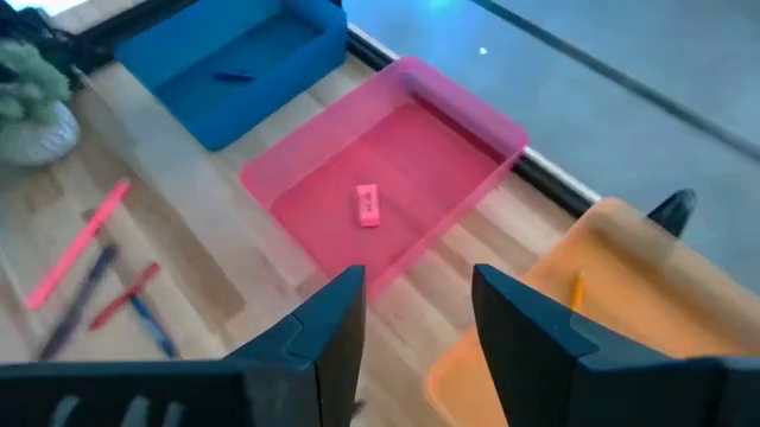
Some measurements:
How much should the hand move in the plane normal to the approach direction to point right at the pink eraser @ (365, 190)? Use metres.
The alignment correction needed for the pink eraser @ (365, 190) in the end effector's frame is 0.037 m left and 0.074 m down.
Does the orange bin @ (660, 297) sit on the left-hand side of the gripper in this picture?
Nope.
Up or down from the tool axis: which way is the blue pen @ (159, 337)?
To aim directly at the blue pen @ (159, 337), the end effector must shift, in its own frame, down.
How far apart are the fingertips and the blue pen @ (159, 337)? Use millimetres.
Estimated at 373 mm.
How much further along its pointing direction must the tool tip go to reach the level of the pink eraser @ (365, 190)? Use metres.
0.330 m forward.
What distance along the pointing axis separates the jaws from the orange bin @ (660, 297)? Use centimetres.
Estimated 23.2 cm.
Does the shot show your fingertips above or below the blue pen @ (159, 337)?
The fingertips appear above the blue pen @ (159, 337) in the shot.
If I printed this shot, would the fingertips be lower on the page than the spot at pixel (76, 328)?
Nope.
